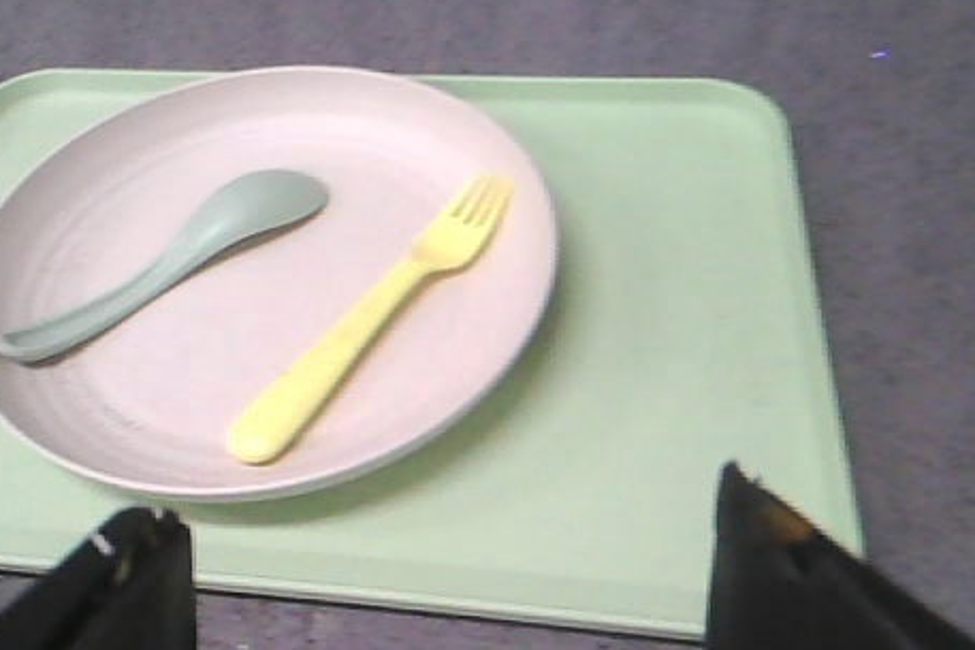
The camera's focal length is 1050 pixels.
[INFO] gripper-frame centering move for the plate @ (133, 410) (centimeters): 11.0 left, 10.5 down
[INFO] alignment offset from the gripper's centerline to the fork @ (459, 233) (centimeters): 1.0 right, 5.7 down
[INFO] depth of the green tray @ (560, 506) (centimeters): 34.2
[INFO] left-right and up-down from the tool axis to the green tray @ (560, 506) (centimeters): 4.0 right, 11.6 down
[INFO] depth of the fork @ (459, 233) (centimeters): 42.3
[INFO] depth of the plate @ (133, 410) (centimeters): 38.4
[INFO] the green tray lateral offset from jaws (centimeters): 4.0 right
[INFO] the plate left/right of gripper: left
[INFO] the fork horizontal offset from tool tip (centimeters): 1.0 right
